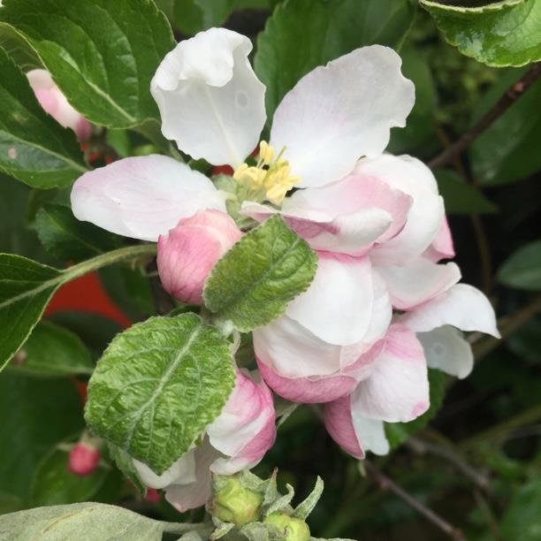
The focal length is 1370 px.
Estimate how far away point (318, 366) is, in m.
0.240
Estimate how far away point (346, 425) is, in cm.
25.7
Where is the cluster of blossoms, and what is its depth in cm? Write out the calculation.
Position in the image: (333, 212)
Edges: (213, 28), (383, 453)
Span in the image = √((383 - 213)² + (453 - 28)²) = 458 px
Physical span ≈ 8.4 cm
Depth = focal length · physical span / span in the image = 1370 · 8.4 / 458 = 25.1 cm
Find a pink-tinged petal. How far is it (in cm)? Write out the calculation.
Position in the image: (341, 214)
Edges: (242, 212), (407, 212)
Span in the image = 407 - 242 = 165 px
Physical span ≈ 2.9 cm
Depth = focal length · physical span / span in the image = 1370 · 2.9 / 165 = 24.1 cm
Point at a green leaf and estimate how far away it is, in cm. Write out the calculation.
Position in the image: (159, 388)
Edges: (113, 443), (212, 328)
Span in the image = √((212 - 113)² + (443 - 328)²) = 152 px
Physical span ≈ 2.5 cm
Depth = focal length · physical span / span in the image = 1370 · 2.5 / 152 = 22.5 cm
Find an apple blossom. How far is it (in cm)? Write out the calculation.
Position in the image: (409, 369)
Edges: (340, 445), (480, 293)
Span in the image = √((480 - 340)² + (445 - 293)²) = 207 px
Physical span ≈ 3.9 cm
Depth = focal length · physical span / span in the image = 1370 · 3.9 / 207 = 25.8 cm
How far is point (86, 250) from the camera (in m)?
0.282
